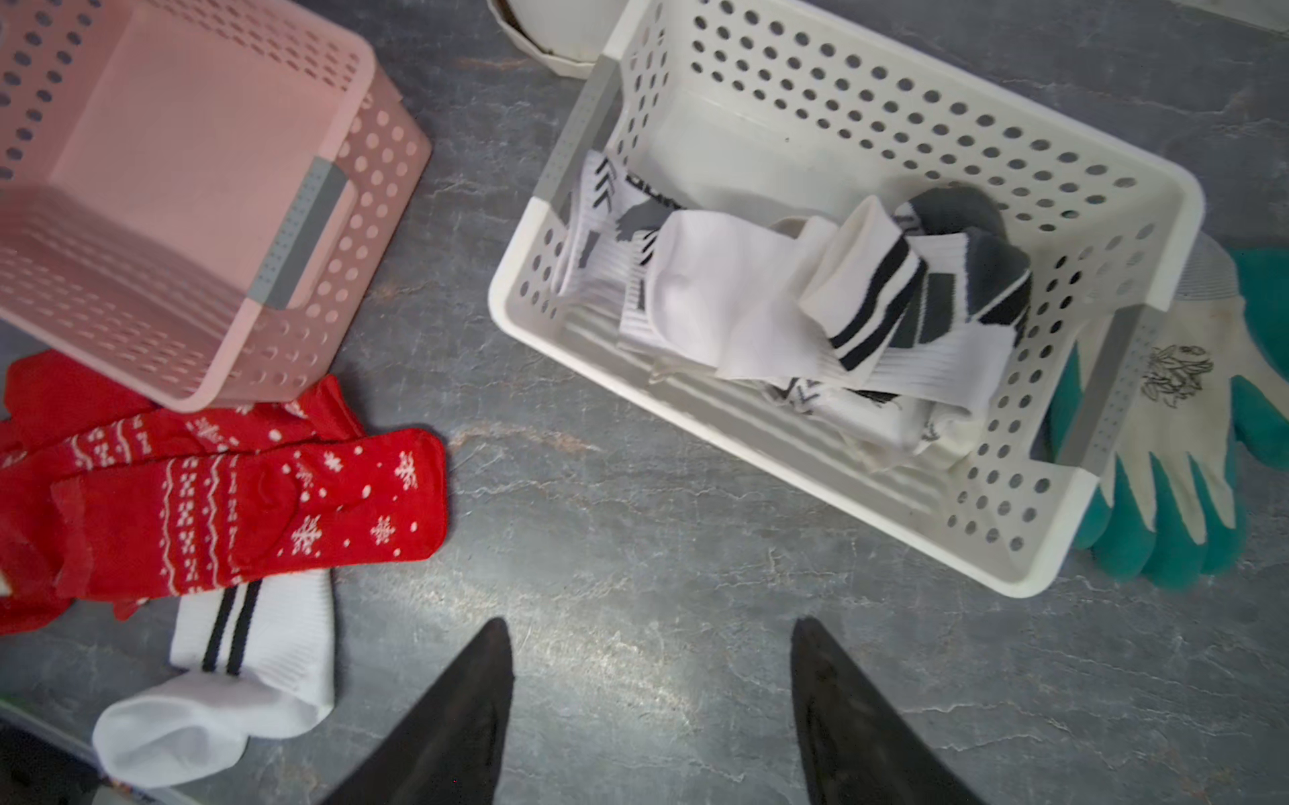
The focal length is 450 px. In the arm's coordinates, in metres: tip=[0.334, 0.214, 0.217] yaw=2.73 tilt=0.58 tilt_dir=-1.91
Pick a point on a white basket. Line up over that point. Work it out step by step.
White basket: pixel (785, 113)
Where the gripper would land: (664, 513)
Error right in the picture ≈ 0.077 m
Error up in the picture ≈ 0.239 m
Picture right, in the arm's axes = (cos(yaw), sin(yaw)) = (cos(2.73), sin(2.73)) = (-0.916, 0.400)
Picture up, in the arm's axes = (-sin(yaw), cos(yaw)) = (-0.400, -0.916)
Move = error right × picture right + error up × picture up = 0.077 × (-0.916, 0.400) + 0.239 × (-0.400, -0.916) = (-0.166, -0.188) m
Target = tip + move = (0.334, 0.214) + (-0.166, -0.188) = (0.168, 0.026) m
Length of the move = √((-0.166)² + (-0.188)²) = 0.251 m
Lined up before moving (within 0.02 m)? 0.251 ≥ 0.02, so no
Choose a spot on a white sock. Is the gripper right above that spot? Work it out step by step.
White sock: pixel (252, 647)
Where the gripper would land: (664, 513)
Error right in the picture ≈ -0.269 m
Error up in the picture ≈ -0.082 m
Picture right, in the arm's axes = (cos(yaw), sin(yaw)) = (cos(2.73), sin(2.73)) = (-0.916, 0.400)
Picture up, in the arm's axes = (-sin(yaw), cos(yaw)) = (-0.400, -0.916)
Move = error right × picture right + error up × picture up = -0.269 × (-0.916, 0.400) + (-0.082) × (-0.400, -0.916) = (0.279, -0.032) m
Target = tip + move = (0.334, 0.214) + (0.279, -0.032) = (0.613, 0.182) m
Length of the move = √(0.279² + (-0.032)²) = 0.281 m
Lined up (within 0.02 m)? 0.281 ≥ 0.02, so no
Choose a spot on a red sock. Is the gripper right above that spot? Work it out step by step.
Red sock: pixel (176, 526)
Where the gripper would land: (664, 513)
Error right in the picture ≈ -0.310 m
Error up in the picture ≈ -0.010 m
Picture right, in the arm's axes = (cos(yaw), sin(yaw)) = (cos(2.73), sin(2.73)) = (-0.916, 0.400)
Picture up, in the arm's axes = (-sin(yaw), cos(yaw)) = (-0.400, -0.916)
Move = error right × picture right + error up × picture up = -0.310 × (-0.916, 0.400) + (-0.010) × (-0.400, -0.916) = (0.288, -0.115) m
Target = tip + move = (0.334, 0.214) + (0.288, -0.115) = (0.622, 0.099) m
Length of the move = √(0.288² + (-0.115)²) = 0.310 m
Lined up (within 0.02 m)? 0.310 ≥ 0.02, so no
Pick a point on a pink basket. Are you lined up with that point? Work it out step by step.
Pink basket: pixel (212, 141)
Where the gripper would land: (664, 513)
Error right in the picture ≈ -0.330 m
Error up in the picture ≈ 0.242 m
Picture right, in the arm's axes = (cos(yaw), sin(yaw)) = (cos(2.73), sin(2.73)) = (-0.916, 0.400)
Picture up, in the arm's axes = (-sin(yaw), cos(yaw)) = (-0.400, -0.916)
Move = error right × picture right + error up × picture up = -0.330 × (-0.916, 0.400) + 0.242 × (-0.400, -0.916) = (0.205, -0.354) m
Target = tip + move = (0.334, 0.214) + (0.205, -0.354) = (0.539, -0.140) m
Length of the move = √(0.205² + (-0.354)²) = 0.409 m
Lined up (within 0.02 m)? 0.409 ≥ 0.02, so no
